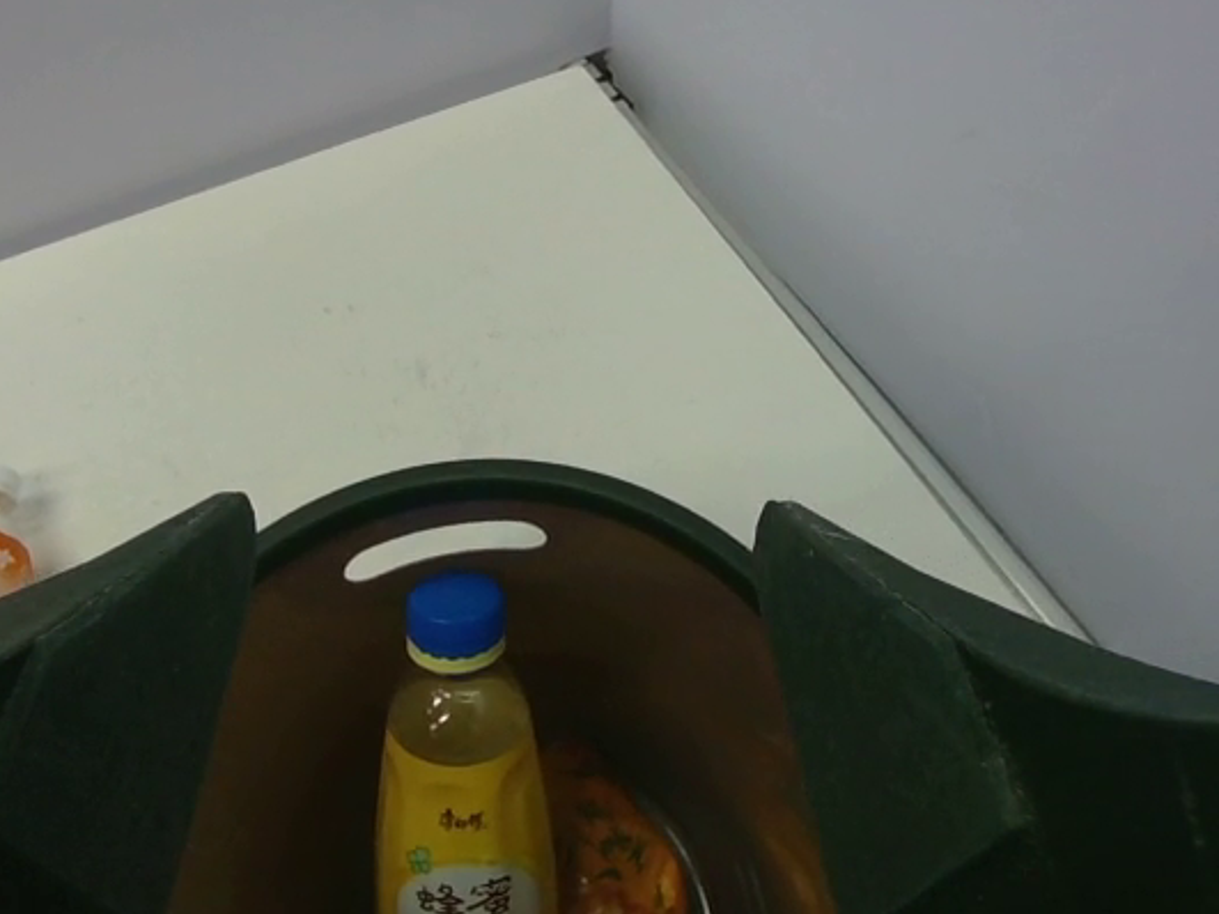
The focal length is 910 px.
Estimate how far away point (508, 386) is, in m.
0.568
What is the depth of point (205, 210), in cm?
68.5
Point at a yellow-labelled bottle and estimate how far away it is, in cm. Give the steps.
Location: (467, 866)
Edge pixels: (382, 767), (538, 767)
Span in the image = 538 − 382 = 156 px
Real span ≈ 5.0 cm
Depth = focal length × real span ÷ span in the image = 910 × 5.0 ÷ 156 = 29.2 cm
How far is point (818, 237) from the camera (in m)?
0.602
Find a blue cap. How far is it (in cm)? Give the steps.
Location: (457, 609)
Edge pixels: (407, 616), (503, 616)
Span in the image = 503 − 407 = 96 px
Real span ≈ 2.9 cm
Depth = focal length × real span ÷ span in the image = 910 × 2.9 ÷ 96 = 27.5 cm
